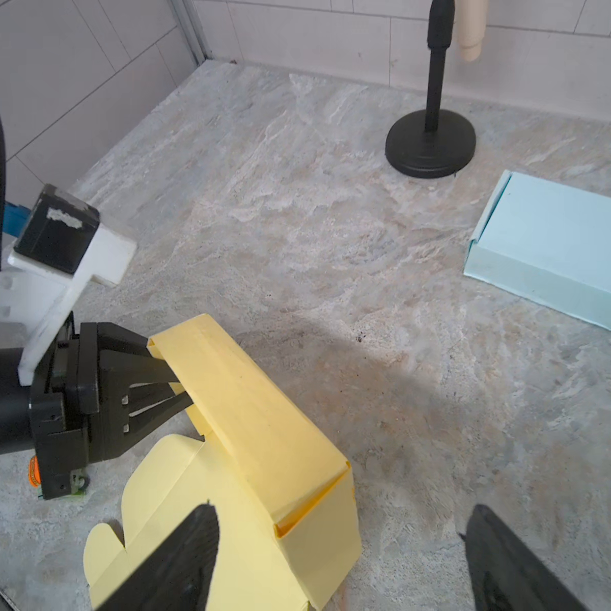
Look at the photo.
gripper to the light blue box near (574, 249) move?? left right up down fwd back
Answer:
In the tool frame, the light blue box is offset from the fingertips by 22.1 cm right, 0.8 cm up and 24.4 cm forward.
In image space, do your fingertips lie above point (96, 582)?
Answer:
Yes.
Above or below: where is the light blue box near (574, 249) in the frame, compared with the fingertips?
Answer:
The light blue box near (574, 249) appears above the fingertips in the frame.
